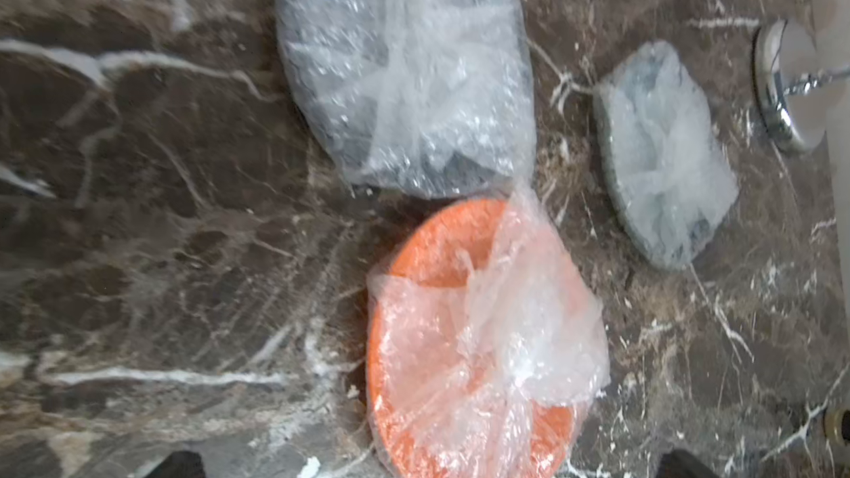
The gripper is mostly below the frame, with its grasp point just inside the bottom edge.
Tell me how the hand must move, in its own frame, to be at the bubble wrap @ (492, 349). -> 3.1 centimetres to the right, 6.0 centimetres down, 10.3 centimetres forward
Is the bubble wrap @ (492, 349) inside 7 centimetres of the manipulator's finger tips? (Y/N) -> N
